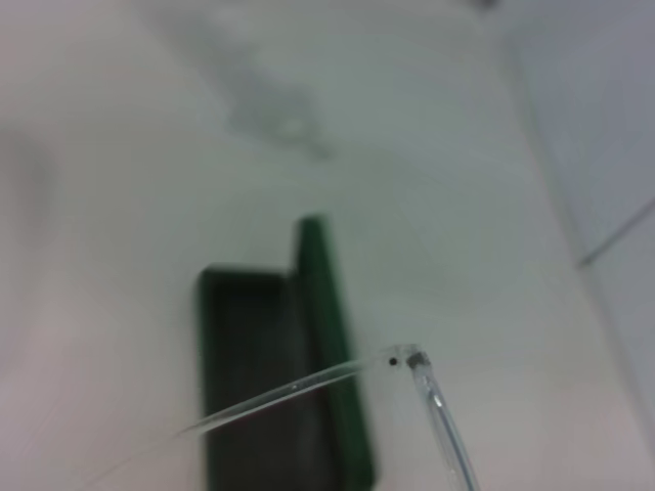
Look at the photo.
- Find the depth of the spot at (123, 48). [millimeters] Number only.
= 493
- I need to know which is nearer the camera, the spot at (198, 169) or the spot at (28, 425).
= spot at (28, 425)
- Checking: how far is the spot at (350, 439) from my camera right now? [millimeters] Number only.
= 309
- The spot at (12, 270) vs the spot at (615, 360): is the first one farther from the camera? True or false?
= False.
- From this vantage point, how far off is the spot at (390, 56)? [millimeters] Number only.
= 662
